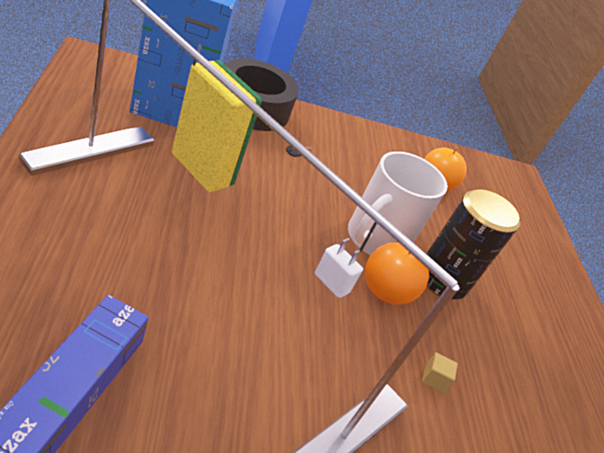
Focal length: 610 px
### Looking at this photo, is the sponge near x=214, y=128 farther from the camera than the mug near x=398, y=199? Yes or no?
No

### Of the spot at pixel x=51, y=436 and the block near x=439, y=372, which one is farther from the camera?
The block near x=439, y=372

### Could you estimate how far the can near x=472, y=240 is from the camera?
66.7 cm

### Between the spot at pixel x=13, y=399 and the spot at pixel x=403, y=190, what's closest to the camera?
The spot at pixel x=13, y=399

